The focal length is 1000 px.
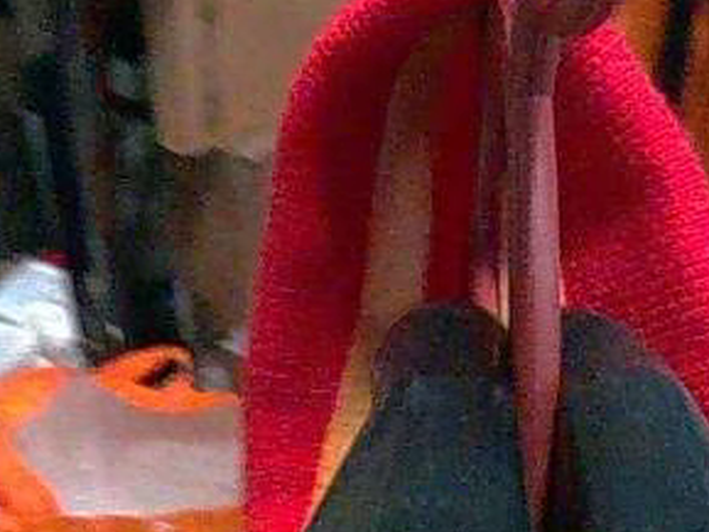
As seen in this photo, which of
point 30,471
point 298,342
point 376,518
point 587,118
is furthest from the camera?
point 30,471

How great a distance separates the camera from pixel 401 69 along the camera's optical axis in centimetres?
11.8

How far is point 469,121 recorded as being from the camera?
4.63 inches

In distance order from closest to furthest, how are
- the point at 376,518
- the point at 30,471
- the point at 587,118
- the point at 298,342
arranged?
the point at 376,518 → the point at 587,118 → the point at 298,342 → the point at 30,471

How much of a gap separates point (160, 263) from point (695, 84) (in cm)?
53.9

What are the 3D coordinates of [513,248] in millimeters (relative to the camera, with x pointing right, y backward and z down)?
(13, -81, -1)

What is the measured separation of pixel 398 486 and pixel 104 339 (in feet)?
3.119

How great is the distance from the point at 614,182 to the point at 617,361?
39mm

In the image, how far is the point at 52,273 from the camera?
43.50 inches

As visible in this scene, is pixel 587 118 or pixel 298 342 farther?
pixel 298 342

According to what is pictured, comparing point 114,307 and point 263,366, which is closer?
point 263,366

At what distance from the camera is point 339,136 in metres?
0.122

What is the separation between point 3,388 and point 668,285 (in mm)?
778

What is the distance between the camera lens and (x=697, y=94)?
24.13 inches

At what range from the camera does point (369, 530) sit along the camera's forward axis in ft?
0.211

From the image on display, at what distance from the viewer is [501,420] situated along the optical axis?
0.071 metres

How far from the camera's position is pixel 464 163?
4.72 inches

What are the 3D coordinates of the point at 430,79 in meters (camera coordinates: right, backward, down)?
(0.009, -0.118, -0.022)

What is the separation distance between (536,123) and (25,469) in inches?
31.17

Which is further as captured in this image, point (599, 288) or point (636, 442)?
point (599, 288)

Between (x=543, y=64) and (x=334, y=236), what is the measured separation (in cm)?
5.6

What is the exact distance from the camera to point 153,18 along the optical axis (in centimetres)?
87.5

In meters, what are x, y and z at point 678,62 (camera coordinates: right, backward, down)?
(0.203, -0.609, -0.128)
